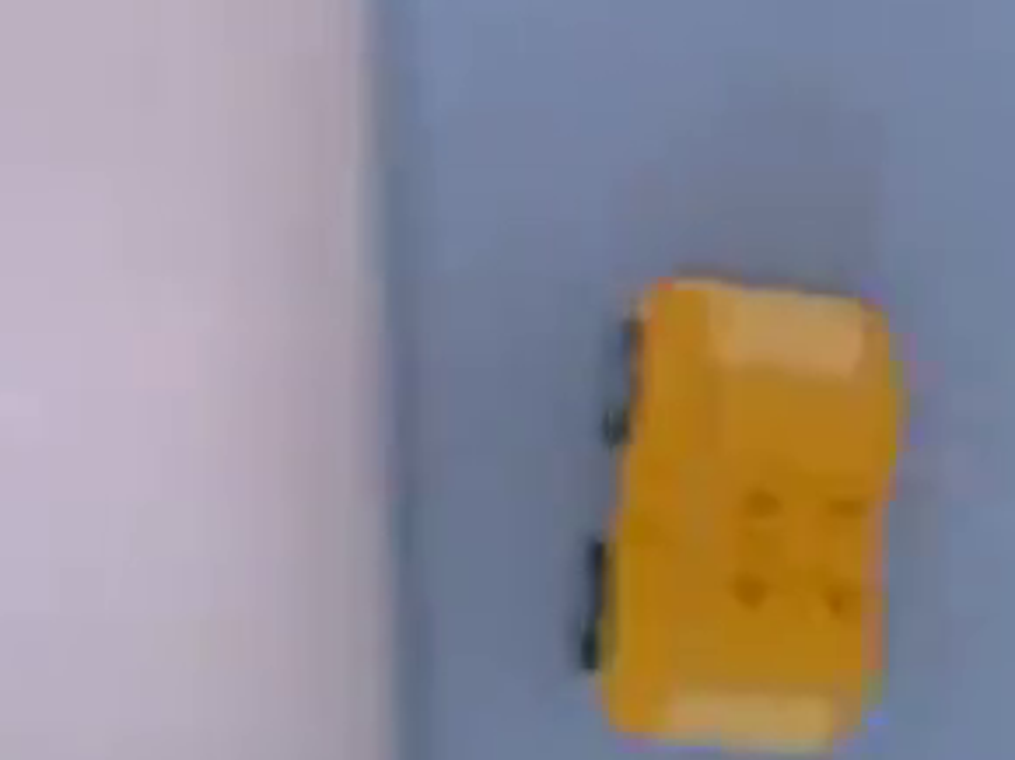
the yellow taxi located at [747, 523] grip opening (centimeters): 5.6
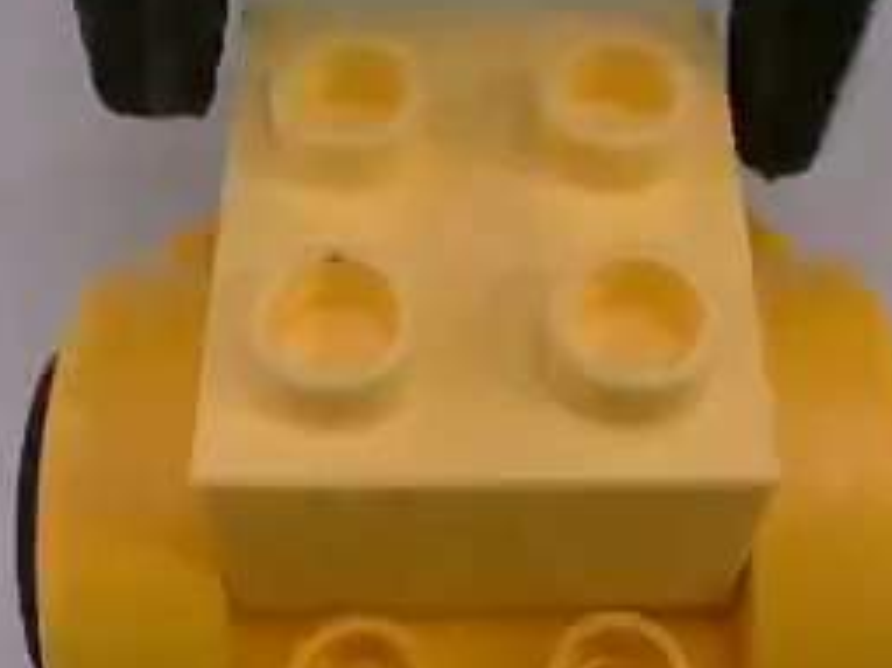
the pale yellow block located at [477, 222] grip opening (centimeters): 3.2
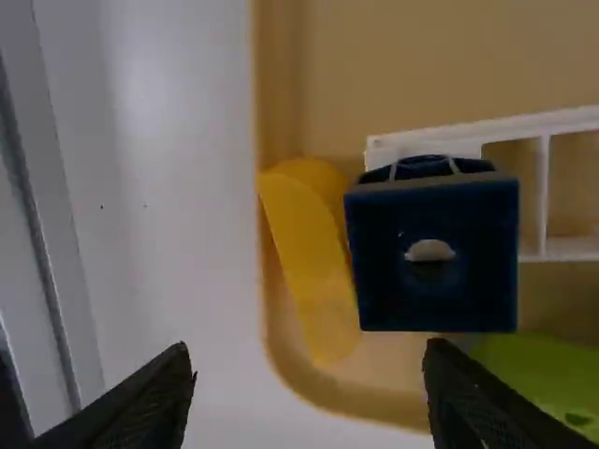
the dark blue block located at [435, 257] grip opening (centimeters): 4.2
